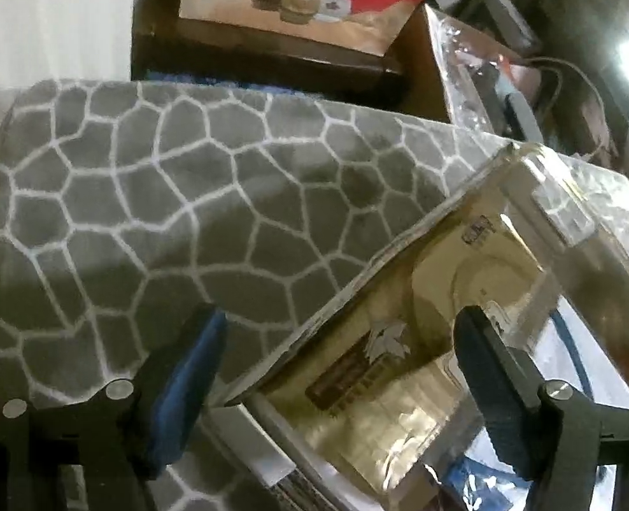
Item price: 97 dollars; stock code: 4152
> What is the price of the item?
The item's price is 97 dollars.
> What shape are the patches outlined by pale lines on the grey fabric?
They are irregular polygons, like uneven cells.
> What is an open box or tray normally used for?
It is normally used to hold things and keep them together.
> How far away does the spot at pixel (84, 115) sit from the point where this was shot in centimetres?
around 16.6 cm
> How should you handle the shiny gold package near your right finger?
Grip it gently so the thin, crinkly wrapping doesn't tear.
